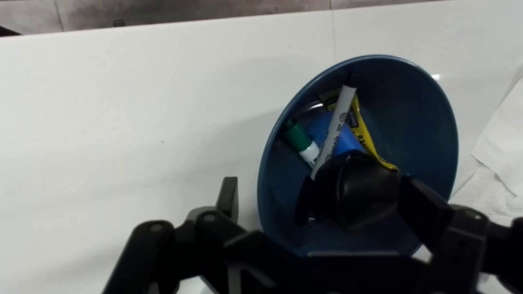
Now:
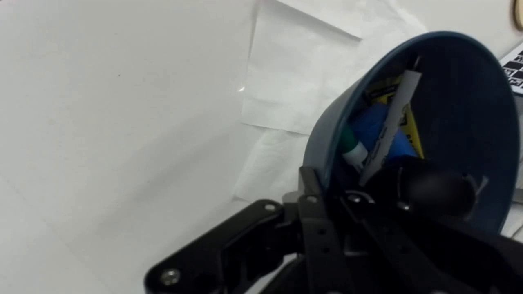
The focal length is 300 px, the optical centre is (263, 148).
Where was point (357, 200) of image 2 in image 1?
on the gripper
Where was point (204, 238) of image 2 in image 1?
on the gripper
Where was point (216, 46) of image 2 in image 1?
[488, 90]
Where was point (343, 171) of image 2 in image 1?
moved
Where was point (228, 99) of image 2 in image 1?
[476, 132]
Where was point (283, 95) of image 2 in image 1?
[507, 145]
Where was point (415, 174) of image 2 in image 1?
moved
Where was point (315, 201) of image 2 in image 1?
on the gripper
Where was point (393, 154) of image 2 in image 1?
moved
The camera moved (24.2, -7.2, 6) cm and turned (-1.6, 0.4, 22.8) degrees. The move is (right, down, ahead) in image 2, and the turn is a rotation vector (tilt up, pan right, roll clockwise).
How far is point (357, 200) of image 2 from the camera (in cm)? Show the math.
Match in image 1: it moves with the camera, so can't triangulate
Depth ~ 12.6 cm
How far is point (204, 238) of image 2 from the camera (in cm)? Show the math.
Match in image 1: it moves with the camera, so can't triangulate
Depth ~ 10.2 cm
